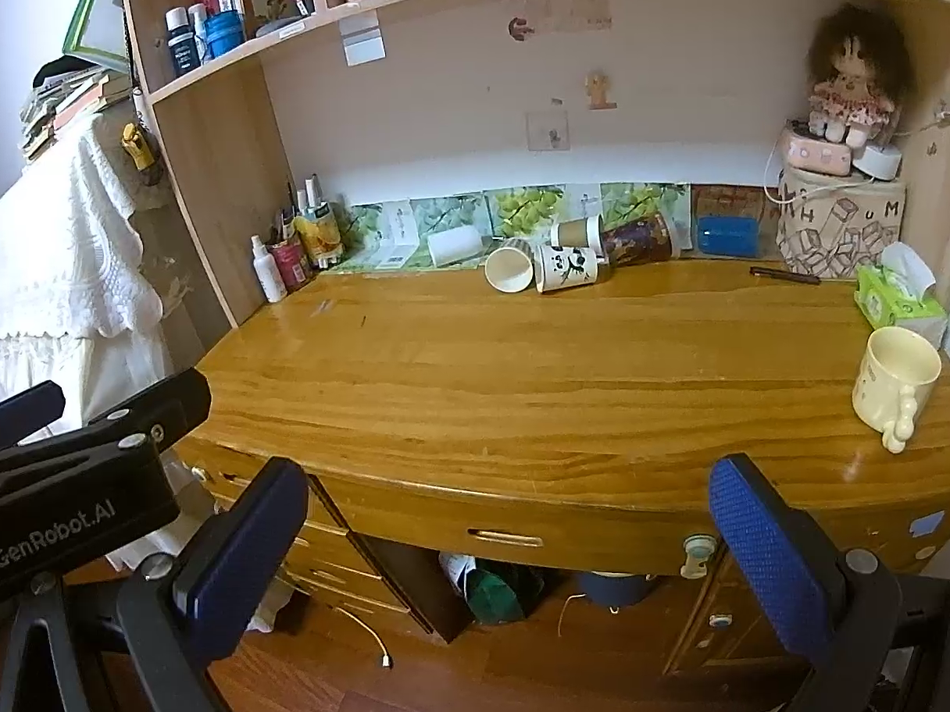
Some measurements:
### How wide is the plain white paper cup at (508, 267) where the fingers would close on it (centimeters)? Reply in plain English.
The span of the plain white paper cup at (508, 267) from edge to edge is 7.8 cm.

### Who is nearer to the camera, the cream mug at (899, 394) or the tissue pack at (882, 295)? Reply in plain English.
Of the tissue pack at (882, 295) and the cream mug at (899, 394), the one nearer the lens is the cream mug.

### What's the straight distance from the plain white paper cup at (508, 267) over to the cream mug at (899, 394) (centimeters)? Reply in plain English.
From the plain white paper cup at (508, 267) to the cream mug at (899, 394) it is 57.2 cm.

